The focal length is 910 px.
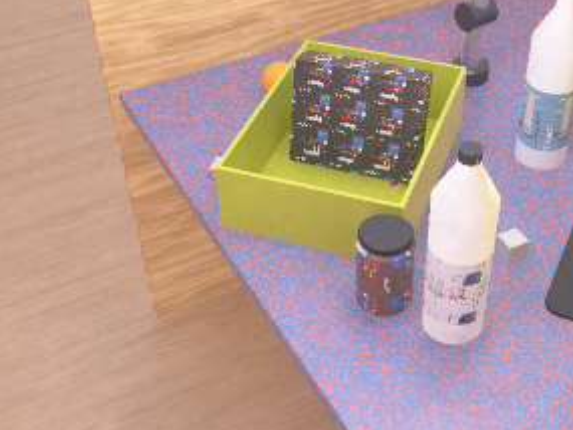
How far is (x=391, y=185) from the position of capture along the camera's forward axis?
1.523m

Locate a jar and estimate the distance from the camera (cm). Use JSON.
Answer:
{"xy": [385, 264], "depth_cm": 123.9}

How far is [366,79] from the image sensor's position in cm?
146.0

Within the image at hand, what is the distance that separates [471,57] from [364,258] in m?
0.644

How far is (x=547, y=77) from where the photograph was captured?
56.61 inches

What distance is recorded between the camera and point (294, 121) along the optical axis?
1.541m

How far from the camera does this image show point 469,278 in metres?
1.183

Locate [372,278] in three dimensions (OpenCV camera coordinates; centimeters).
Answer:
(12.2, 8.8, 126.4)

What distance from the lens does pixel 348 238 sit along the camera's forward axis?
1.391 meters

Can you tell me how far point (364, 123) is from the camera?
58.83 inches

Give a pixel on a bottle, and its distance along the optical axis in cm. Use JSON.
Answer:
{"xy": [551, 85], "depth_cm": 144.4}

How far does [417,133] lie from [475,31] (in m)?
0.337

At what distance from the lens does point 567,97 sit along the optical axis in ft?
4.791

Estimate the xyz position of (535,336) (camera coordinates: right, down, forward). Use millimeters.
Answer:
(355, 173, 1271)
